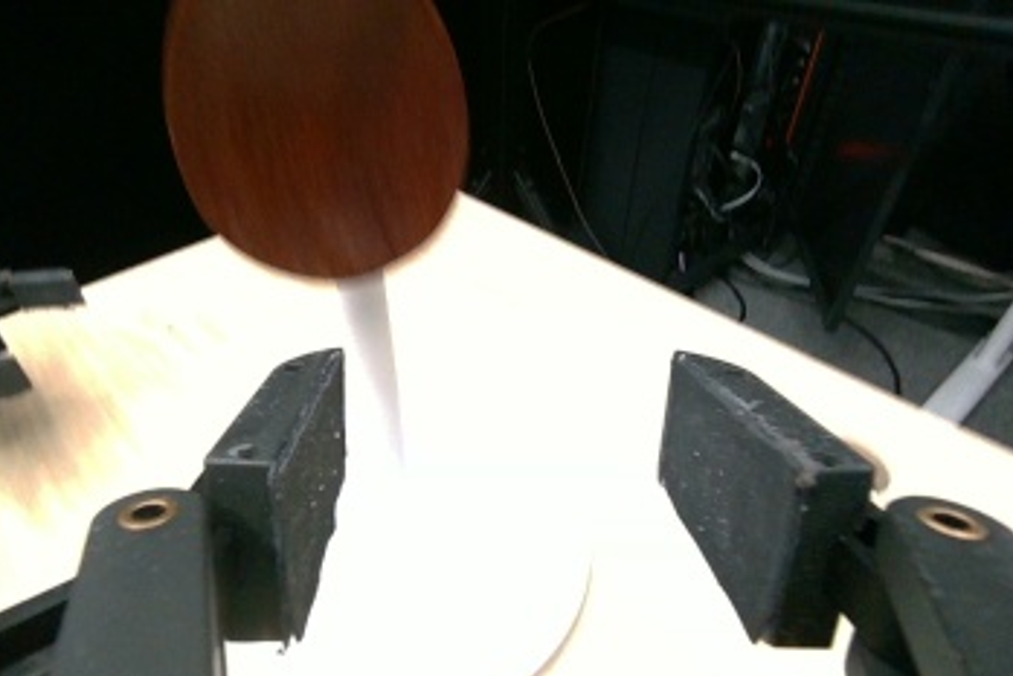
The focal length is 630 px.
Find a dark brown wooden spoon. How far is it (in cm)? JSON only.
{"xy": [314, 91], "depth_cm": 16.5}
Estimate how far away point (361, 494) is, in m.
0.371
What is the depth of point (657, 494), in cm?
37.8
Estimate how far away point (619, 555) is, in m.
0.347
